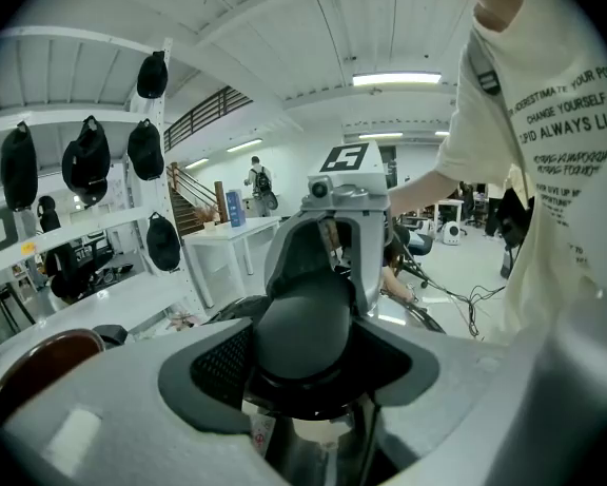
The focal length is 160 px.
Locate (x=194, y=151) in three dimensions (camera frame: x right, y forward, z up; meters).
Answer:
(-3.534, 4.121, 2.965)

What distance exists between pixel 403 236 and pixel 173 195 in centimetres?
542.7

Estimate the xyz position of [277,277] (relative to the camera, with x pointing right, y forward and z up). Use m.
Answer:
(-0.020, 0.124, -0.028)

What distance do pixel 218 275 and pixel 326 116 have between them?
4157mm

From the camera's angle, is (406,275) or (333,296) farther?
(406,275)

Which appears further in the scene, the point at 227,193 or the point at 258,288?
the point at 258,288

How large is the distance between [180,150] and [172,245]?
546.7cm

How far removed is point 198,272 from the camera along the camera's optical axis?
4.288 feet

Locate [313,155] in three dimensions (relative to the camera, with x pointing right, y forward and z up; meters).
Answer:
(0.265, 3.864, 2.307)

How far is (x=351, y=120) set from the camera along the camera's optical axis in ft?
11.752

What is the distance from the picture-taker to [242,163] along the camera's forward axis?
14.213 feet

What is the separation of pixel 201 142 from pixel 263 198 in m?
2.986

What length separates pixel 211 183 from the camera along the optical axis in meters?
4.707

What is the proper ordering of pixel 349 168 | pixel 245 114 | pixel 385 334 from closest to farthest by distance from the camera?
pixel 385 334, pixel 349 168, pixel 245 114

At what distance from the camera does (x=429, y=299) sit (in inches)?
47.84

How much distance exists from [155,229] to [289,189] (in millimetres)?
4034

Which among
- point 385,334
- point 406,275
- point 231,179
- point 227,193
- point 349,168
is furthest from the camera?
point 231,179

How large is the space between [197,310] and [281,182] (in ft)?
13.348

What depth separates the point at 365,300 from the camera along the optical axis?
9.0 cm

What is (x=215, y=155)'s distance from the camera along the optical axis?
4433mm

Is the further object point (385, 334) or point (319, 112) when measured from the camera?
point (319, 112)

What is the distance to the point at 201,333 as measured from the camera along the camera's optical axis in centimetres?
6.1

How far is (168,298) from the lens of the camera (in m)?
0.610
